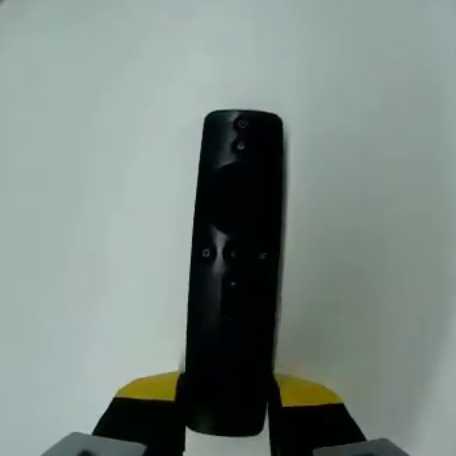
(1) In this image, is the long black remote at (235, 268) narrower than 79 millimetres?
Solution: yes
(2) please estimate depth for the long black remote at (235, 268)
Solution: Its depth is about 107 millimetres.
